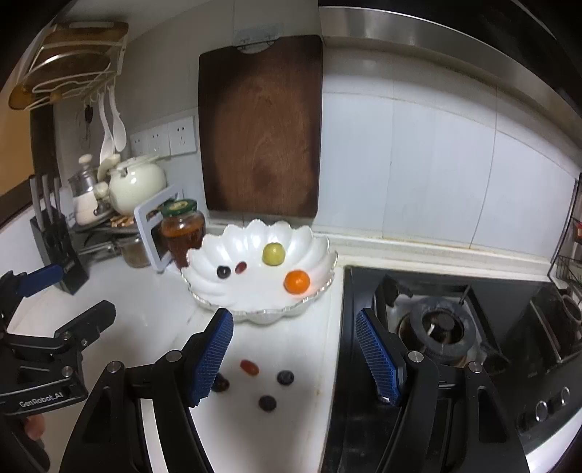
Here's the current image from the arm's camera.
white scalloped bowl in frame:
Yes
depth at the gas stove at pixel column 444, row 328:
25.8 centimetres
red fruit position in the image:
column 249, row 366
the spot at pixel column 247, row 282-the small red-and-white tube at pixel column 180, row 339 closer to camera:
Not in this picture
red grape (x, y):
column 240, row 267
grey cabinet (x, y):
Grey cabinet not found
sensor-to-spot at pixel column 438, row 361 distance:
23.2 centimetres
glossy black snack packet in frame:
No
